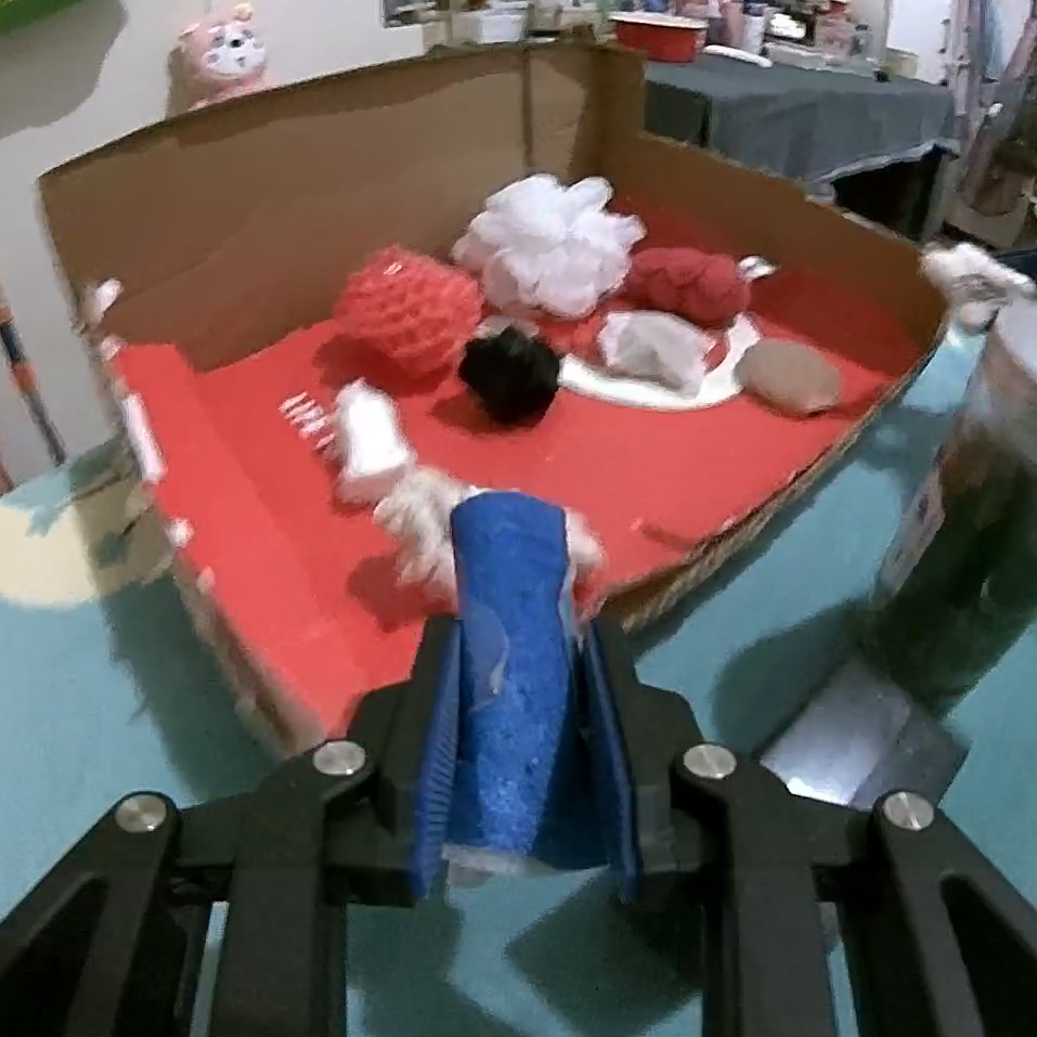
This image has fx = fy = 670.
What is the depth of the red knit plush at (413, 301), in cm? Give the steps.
True size: about 5.1 cm
Edges: (381, 354), (438, 261)
Size in the image = sqrt((438 - 381)^2 + (354 - 261)^2) = 109 px
Depth = focal length * true size / size in the image = 670 * 5.1 / 109 = 31.3 cm
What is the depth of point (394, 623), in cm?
21.1
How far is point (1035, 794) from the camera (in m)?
0.15
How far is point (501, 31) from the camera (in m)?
1.08
